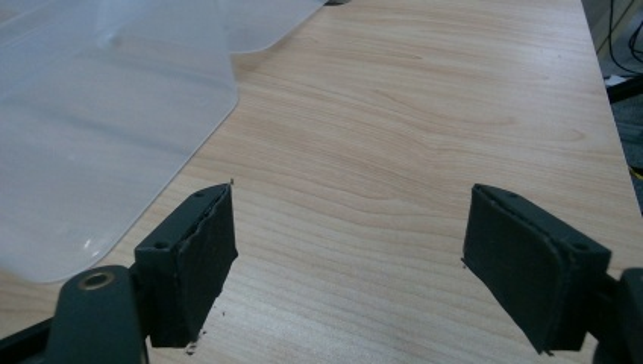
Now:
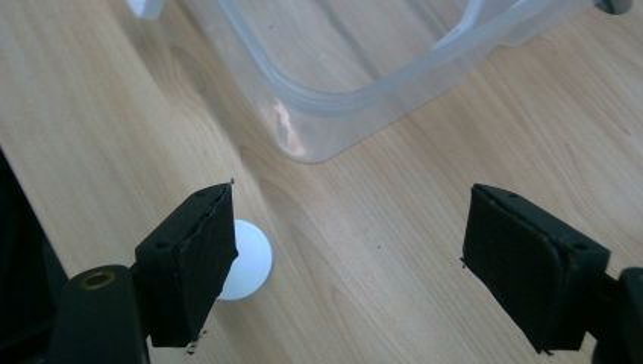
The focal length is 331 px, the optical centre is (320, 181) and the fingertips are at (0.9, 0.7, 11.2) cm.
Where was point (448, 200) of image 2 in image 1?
[287, 205]
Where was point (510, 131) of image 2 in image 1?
[315, 109]
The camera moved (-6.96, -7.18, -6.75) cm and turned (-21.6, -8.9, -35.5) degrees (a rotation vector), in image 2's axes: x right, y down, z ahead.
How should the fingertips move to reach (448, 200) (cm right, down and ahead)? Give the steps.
Same point in image 1: (287, 205)
Lens distortion: small
Corrected for the turn = (287, 205) rotated by (21.6, 8.9, 35.5) degrees = (367, 76)
Parallax in y = 76 - 200 = -124 px
Pixels from centre = 76 - 181 = -105 px
Depth = (focal length · move down - pixels from centre · move ahead) / parallax = (331 · (-7.18) - (-105) · (-6.75)) / (-124) = (-2376.58 - 708.75) / (-124) = -3085.33 / (-124) = 24.9 cm
Right of the camera = (x - centre x) · depth / focal length = (448 - 320) · 24.9 / 331 = 9.6 cm
Down from the camera = (y - centre y) · depth / focal length = (200 - 181) · 24.9 / 331 = 1.4 cm
Offset = (right, down, depth) - fingertips = (9.6, 1.4, 24.9) - (0.9, 0.7, 11.2) = (8.7, 0.7, 13.7) cm
Is that point where the fingertips would close? no
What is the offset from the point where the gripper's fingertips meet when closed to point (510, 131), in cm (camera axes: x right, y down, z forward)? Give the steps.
Same point in image 1: (315, 109)
Lens distortion: small
Corrected for the turn = (315, 109) rotated by (21.6, 8.9, 35.5) degrees = (461, -5)
Parallax in y = -5 - 131 = -136 px
Pixels from centre = -5 - 181 = -186 px
Depth = (focal length · move down - pixels from centre · move ahead) / parallax = (331 · (-7.18) - (-186) · (-6.75)) / (-136) = (-2376.58 - 1255.5) / (-136) = -3632.08 / (-136) = 26.7 cm
Right of the camera = (x - centre x) · depth / focal length = (510 - 320) · 26.7 / 331 = 15.3 cm
Down from the camera = (y - centre y) · depth / focal length = (131 - 181) · 26.7 / 331 = -4.0 cm
Offset = (right, down, depth) - fingertips = (15.3, -4.0, 26.7) - (0.9, 0.7, 11.2) = (14.4, -4.7, 15.5) cm
Is that point where the fingertips would close? no
